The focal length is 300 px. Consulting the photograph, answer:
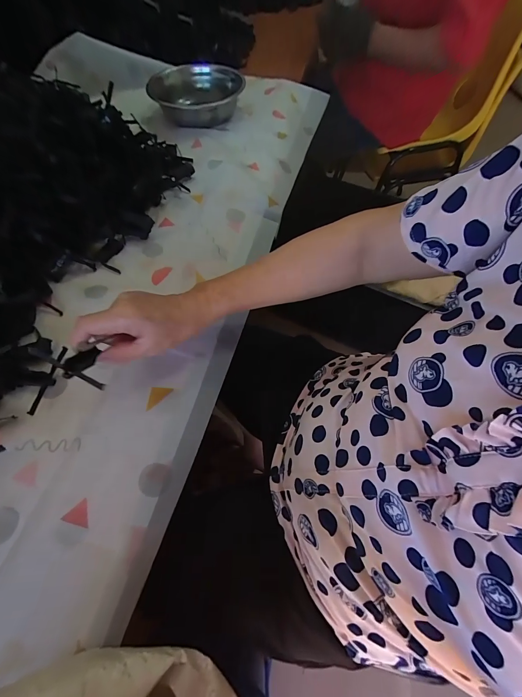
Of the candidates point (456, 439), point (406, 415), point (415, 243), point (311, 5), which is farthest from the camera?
point (311, 5)

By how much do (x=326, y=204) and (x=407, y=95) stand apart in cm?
42.1

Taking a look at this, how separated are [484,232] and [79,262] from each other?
49.6 centimetres

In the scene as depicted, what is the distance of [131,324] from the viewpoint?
29.6 cm

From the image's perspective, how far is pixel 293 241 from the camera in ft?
1.163

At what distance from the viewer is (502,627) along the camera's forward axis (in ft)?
0.532

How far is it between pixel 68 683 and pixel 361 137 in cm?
118.6

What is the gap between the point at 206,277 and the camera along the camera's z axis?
437 millimetres

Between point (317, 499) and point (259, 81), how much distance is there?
88.5cm

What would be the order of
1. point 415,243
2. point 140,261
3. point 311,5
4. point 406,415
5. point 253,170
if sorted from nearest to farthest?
point 406,415, point 415,243, point 140,261, point 253,170, point 311,5

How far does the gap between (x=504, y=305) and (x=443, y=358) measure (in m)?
0.052

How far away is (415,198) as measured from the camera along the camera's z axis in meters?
0.274

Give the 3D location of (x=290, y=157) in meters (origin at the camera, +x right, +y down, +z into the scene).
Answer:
(0.061, -0.398, 0.618)

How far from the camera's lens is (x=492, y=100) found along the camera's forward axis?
0.823 m

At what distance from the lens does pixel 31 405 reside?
33.7 centimetres

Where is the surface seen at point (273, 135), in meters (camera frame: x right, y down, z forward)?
(0.025, -0.439, 0.611)

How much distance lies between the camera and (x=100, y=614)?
0.248m

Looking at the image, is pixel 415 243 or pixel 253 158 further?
pixel 253 158

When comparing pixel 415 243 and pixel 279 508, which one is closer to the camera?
pixel 415 243

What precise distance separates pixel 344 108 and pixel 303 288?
731 millimetres

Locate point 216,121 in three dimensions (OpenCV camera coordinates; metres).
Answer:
(-0.094, -0.481, 0.628)

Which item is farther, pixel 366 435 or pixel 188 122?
pixel 188 122

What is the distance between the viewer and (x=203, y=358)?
36.9 cm
